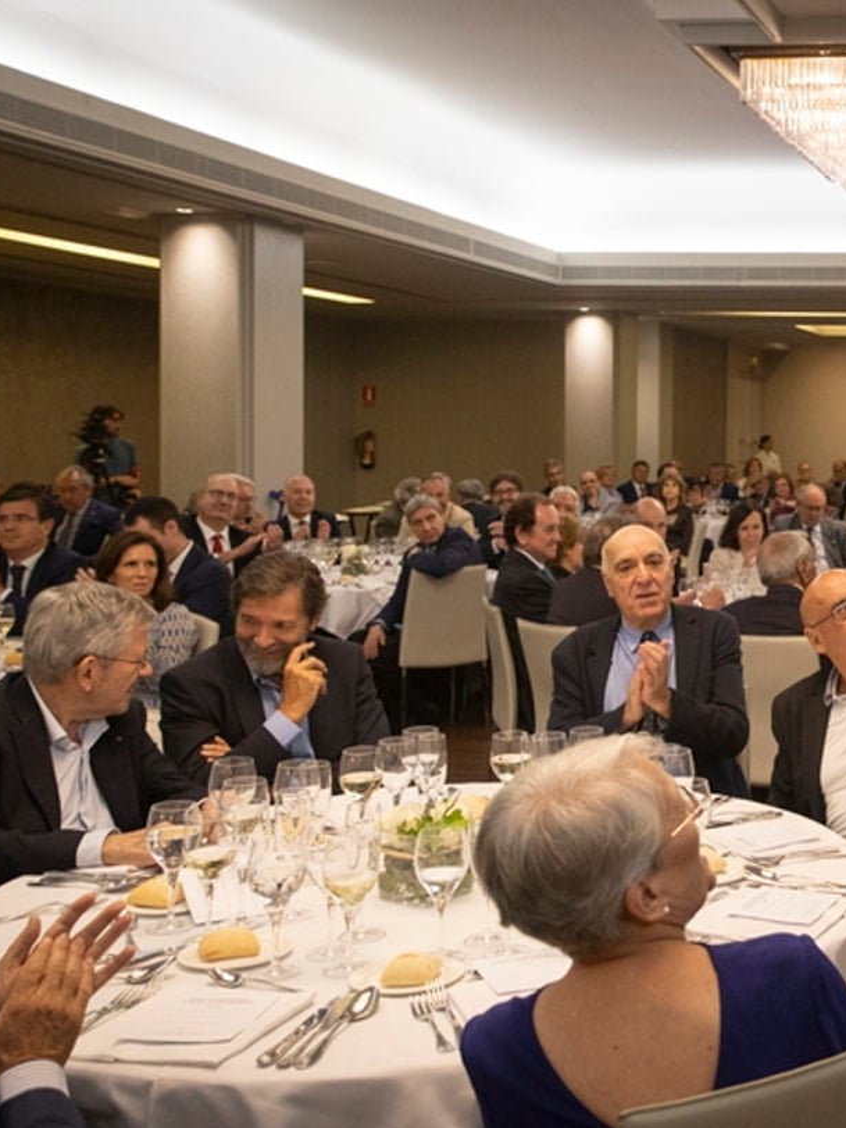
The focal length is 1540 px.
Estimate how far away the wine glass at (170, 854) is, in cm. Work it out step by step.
Edge pixels: (177, 800), (166, 921)
Real size across the line of sight ≈ 20.6 cm
Apparent size = √((177 - 166)² + (921 - 800)²) = 121 px
Depth = focal length · real size / apparent size = 1540 · 20.6 / 121 = 262.2 cm
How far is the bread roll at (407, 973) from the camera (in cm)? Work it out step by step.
Edge pixels: (380, 973), (442, 968)
Real size across the line of sight ≈ 9.6 cm
Apparent size = √((442 - 380)² + (973 - 968)²) = 62 px
Depth = focal length · real size / apparent size = 1540 · 9.6 / 62 = 238.5 cm
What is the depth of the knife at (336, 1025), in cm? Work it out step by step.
Edge pixels: (297, 1069), (377, 988)
Real size across the line of sight ≈ 16.9 cm
Apparent size = √((377 - 297)² + (1069 - 988)²) = 114 px
Depth = focal length · real size / apparent size = 1540 · 16.9 / 114 = 228.3 cm
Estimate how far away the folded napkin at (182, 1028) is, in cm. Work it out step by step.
Edge pixels: (78, 1051), (316, 1000)
Real size across the line of sight ≈ 35.4 cm
Apparent size = √((316 - 78)² + (1051 - 1000)²) = 243 px
Depth = focal length · real size / apparent size = 1540 · 35.4 / 243 = 224.3 cm
